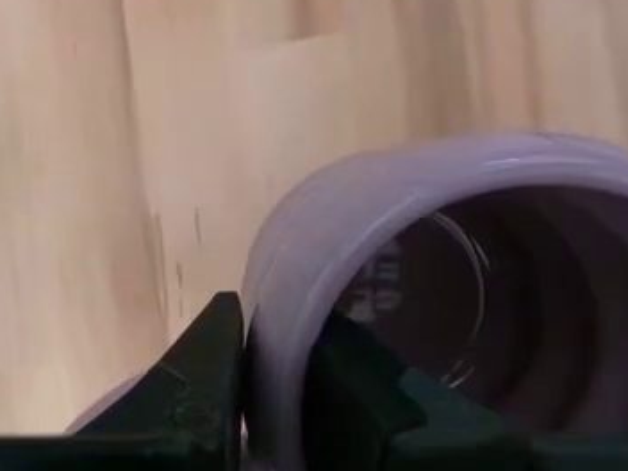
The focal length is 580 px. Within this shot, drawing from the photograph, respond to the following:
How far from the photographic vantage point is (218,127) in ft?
0.804

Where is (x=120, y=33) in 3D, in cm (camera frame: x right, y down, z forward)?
(-8.5, -8.9, 24.0)

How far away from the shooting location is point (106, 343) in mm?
246

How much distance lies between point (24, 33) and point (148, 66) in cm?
6.0

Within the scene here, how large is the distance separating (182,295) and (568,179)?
7.17 inches

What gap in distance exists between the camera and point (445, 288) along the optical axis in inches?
6.37

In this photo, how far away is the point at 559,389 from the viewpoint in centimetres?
15.0

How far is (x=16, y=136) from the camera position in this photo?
240 millimetres

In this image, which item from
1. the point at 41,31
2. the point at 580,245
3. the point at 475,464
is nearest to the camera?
the point at 475,464

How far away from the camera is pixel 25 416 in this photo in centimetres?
24.5

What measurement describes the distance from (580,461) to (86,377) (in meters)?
0.244

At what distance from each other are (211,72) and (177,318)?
108 mm

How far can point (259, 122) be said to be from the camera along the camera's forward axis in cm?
24.6

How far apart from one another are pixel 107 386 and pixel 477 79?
20.6 cm

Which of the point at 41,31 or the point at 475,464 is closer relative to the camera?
the point at 475,464

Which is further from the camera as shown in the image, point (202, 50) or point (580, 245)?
point (202, 50)

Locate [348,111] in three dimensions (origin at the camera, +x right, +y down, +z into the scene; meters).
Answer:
(0.014, -0.053, 0.248)

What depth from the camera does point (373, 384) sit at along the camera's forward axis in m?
0.072

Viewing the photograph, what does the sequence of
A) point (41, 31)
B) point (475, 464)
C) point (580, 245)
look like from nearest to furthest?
point (475, 464), point (580, 245), point (41, 31)

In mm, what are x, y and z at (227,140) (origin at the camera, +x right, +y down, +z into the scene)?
(-38, -41, 245)

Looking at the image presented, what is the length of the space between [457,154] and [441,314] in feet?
0.243

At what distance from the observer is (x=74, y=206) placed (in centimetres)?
24.3
